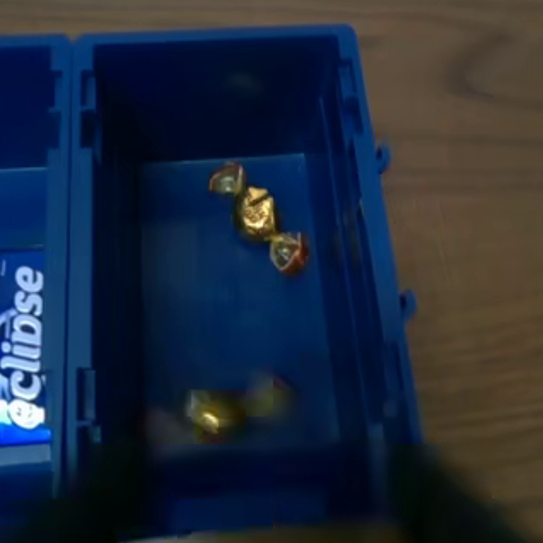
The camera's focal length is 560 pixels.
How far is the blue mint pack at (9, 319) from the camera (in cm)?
21.2
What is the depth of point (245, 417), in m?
0.228
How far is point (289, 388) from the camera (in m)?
0.233
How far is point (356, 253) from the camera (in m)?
0.189
